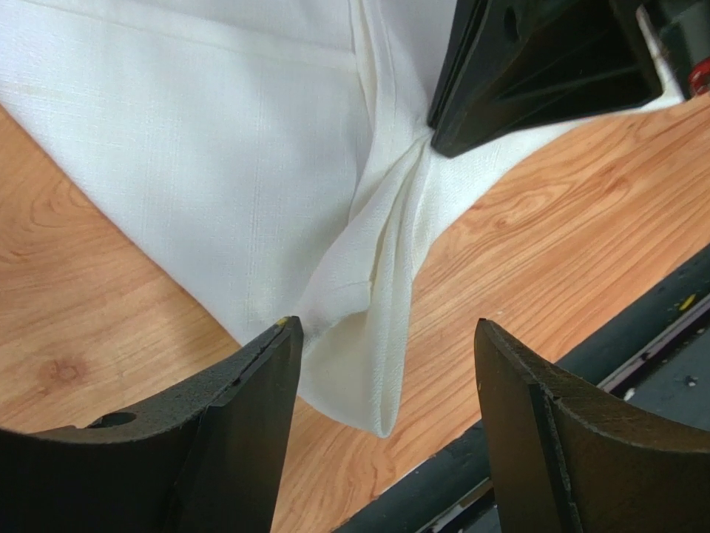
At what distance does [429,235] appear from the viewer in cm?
20.1

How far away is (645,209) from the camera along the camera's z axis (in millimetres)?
241

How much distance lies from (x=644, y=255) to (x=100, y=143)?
0.254 metres

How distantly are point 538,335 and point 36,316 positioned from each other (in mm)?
208

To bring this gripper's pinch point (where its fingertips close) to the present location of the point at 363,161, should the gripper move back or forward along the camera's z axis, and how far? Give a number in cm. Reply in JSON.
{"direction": "forward", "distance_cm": 4.8}

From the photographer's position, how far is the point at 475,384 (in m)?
0.220

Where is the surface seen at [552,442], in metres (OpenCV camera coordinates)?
(0.033, 0.029, 0.076)

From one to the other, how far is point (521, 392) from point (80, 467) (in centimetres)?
7.7

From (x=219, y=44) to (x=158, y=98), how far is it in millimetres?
31

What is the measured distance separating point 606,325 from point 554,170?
0.086 m

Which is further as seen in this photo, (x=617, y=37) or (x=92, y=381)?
(x=92, y=381)

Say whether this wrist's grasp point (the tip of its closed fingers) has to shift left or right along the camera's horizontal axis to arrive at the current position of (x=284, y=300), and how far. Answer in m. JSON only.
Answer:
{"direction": "left", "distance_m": 0.038}

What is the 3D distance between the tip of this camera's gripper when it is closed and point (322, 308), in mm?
25

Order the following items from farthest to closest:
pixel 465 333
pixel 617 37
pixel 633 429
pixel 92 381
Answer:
pixel 465 333
pixel 92 381
pixel 617 37
pixel 633 429

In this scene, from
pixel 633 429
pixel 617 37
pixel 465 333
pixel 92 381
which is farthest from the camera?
pixel 465 333

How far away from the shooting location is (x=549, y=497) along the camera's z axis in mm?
78

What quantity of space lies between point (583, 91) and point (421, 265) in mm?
90

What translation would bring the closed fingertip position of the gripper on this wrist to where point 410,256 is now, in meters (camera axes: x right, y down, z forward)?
(0.010, -0.024, 0.029)

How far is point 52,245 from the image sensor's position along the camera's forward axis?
0.580ft

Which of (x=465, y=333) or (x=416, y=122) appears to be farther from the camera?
(x=465, y=333)

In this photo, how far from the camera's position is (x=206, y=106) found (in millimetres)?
185

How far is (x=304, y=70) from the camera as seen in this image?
194 millimetres

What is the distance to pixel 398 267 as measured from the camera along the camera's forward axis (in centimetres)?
17.3

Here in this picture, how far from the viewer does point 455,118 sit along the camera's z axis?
6.61 inches

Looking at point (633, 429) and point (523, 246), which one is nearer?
point (633, 429)

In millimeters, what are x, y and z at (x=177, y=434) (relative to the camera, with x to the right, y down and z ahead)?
(-24, 23, 66)

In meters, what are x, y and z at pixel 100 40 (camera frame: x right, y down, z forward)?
(-0.090, -0.080, 0.177)
